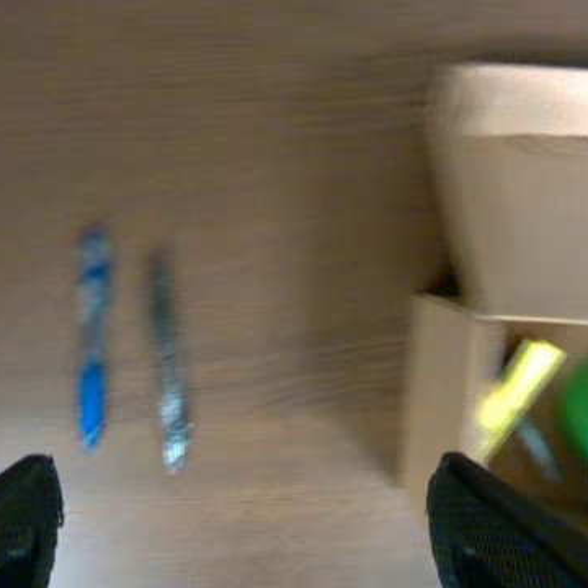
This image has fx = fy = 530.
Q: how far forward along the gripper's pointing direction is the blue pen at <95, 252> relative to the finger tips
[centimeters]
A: ~24.5 cm
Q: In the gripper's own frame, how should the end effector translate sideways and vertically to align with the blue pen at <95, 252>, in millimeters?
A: left by 102 mm, then down by 52 mm
